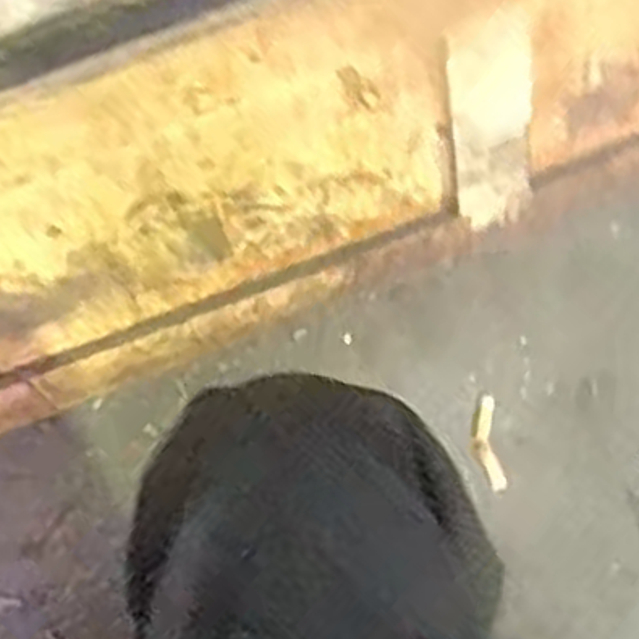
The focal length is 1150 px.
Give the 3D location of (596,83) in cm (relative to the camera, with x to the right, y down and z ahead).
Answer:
(22.9, -19.6, 94.5)

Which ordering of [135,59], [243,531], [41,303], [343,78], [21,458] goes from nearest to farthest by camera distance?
1. [243,531]
2. [135,59]
3. [343,78]
4. [41,303]
5. [21,458]

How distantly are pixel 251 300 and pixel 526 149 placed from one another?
275mm

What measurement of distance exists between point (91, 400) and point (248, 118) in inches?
13.79

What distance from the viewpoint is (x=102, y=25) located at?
0.595 metres

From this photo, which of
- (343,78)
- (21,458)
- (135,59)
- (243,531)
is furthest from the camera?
(21,458)

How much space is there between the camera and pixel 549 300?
1044mm

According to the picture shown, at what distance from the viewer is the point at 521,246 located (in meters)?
1.062

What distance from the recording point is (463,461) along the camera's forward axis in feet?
3.202

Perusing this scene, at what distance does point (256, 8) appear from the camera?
0.733 m

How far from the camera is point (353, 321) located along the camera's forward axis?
1079 millimetres

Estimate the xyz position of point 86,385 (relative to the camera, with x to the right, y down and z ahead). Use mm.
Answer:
(-208, 60, 1043)

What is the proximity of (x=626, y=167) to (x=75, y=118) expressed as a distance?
0.534 metres

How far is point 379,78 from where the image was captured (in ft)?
2.779

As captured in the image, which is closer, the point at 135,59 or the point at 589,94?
the point at 135,59

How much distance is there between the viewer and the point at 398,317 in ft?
3.514

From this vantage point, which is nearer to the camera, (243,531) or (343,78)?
(243,531)

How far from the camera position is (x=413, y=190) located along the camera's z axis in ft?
3.200

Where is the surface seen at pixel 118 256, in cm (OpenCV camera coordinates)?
(-15.7, -4.9, 91.4)

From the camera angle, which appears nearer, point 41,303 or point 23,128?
point 23,128

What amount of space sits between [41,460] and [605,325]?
522 mm

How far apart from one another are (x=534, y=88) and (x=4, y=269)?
1.426 ft

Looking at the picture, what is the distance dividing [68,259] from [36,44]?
329 millimetres
